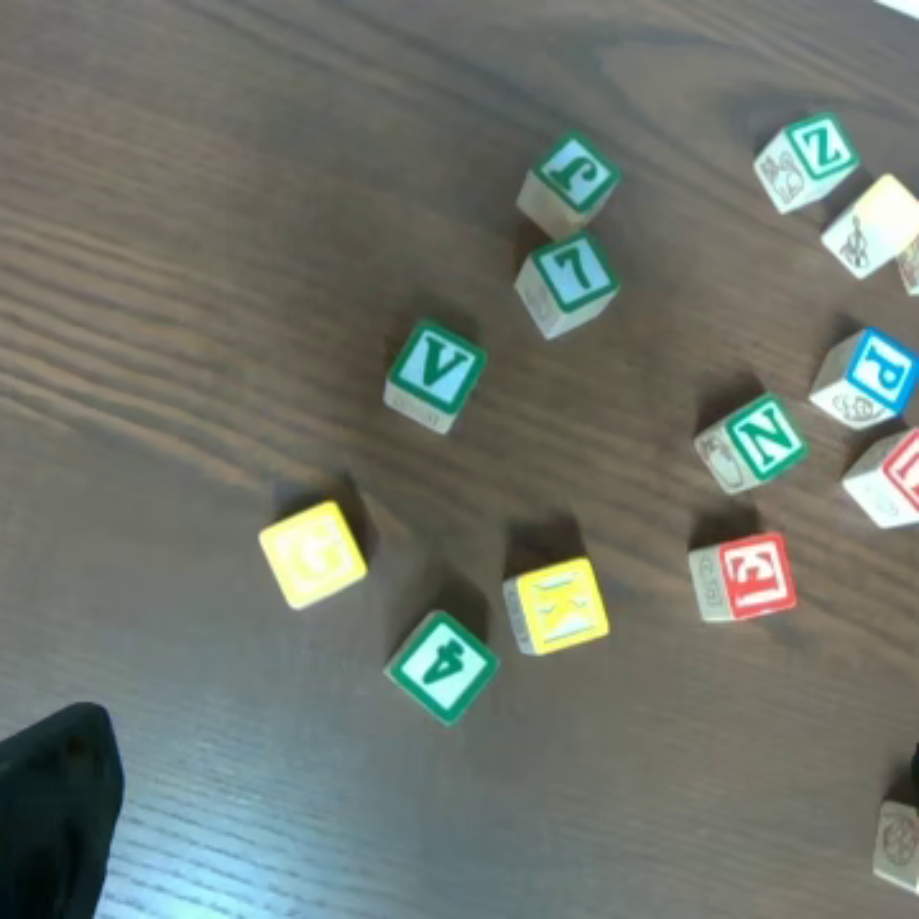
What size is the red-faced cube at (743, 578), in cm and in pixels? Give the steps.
True size ≈ 3.8 cm
Edges: (694, 590), (786, 569)
Apparent size = sqrt((786 - 694)^2 + (590 - 569)^2) = 94 px
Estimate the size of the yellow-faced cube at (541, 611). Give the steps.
True size ≈ 3.5 cm
Edges: (510, 621), (598, 595)
Apparent size = sqrt((598 - 510)^2 + (621 - 595)^2) = 92 px
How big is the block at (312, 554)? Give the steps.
True size ≈ 3.0 cm
Edges: (273, 572), (352, 537)
Apparent size = sqrt((352 - 273)^2 + (572 - 537)^2) = 86 px
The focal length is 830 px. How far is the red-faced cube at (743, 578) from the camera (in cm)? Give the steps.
Distance from the camera = focal length * true size / apparent size = 830 * 3.8 / 94 = 33.6 cm
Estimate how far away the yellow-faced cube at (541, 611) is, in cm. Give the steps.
Distance from the camera = focal length * true size / apparent size = 830 * 3.5 / 92 = 31.6 cm
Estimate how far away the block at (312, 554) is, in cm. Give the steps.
Distance from the camera = focal length * true size / apparent size = 830 * 3.0 / 86 = 29.0 cm
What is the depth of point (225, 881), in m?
0.299
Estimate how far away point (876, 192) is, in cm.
38.3
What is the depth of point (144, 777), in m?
0.301
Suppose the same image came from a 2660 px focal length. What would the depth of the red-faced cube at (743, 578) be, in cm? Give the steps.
Distance from the camera = focal length * true size / apparent size = 2660 * 3.8 / 94 = 107.5 cm
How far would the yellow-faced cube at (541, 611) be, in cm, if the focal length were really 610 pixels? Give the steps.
Distance from the camera = focal length * true size / apparent size = 610 * 3.5 / 92 = 23.2 cm
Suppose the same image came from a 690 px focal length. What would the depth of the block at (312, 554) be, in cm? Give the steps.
Distance from the camera = focal length * true size / apparent size = 690 * 3.0 / 86 = 24.1 cm
